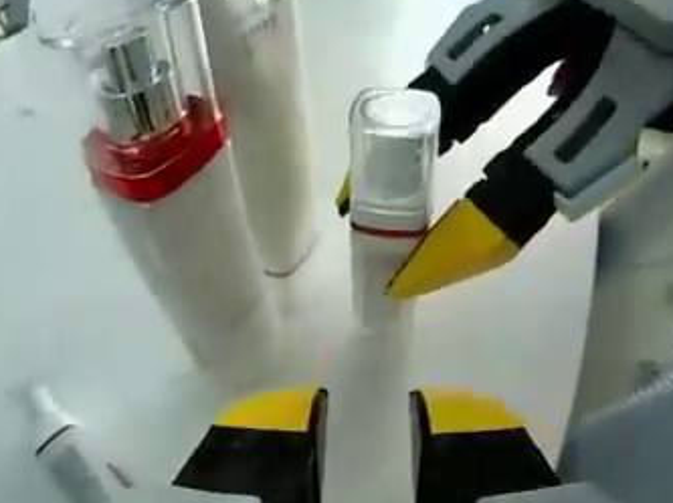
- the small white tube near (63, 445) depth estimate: 14 centimetres
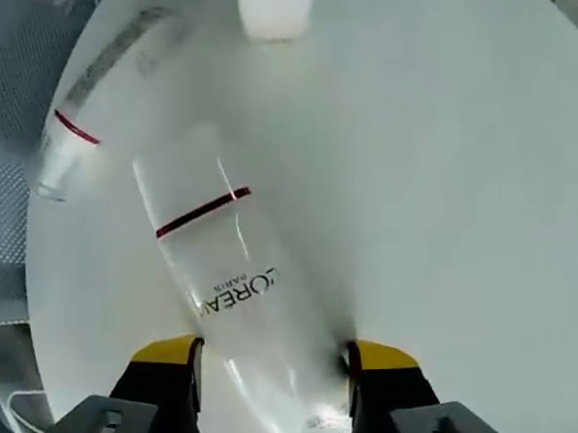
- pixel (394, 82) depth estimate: 13 centimetres
